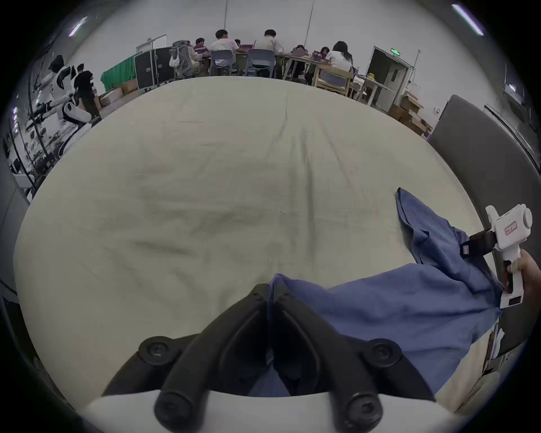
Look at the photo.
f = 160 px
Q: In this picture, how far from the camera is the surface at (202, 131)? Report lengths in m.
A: The camera is 0.257 metres from the surface at (202, 131).
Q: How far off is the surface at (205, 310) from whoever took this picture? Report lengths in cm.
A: About 10.9 centimetres.
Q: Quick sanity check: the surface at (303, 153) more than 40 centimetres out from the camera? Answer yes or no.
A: no
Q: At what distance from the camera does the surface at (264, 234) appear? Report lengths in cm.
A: Its depth is about 15.6 centimetres.
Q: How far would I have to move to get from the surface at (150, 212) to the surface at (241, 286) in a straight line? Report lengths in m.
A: I get 0.133 metres.
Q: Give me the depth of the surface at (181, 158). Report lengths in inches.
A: Close to 8.1 inches.
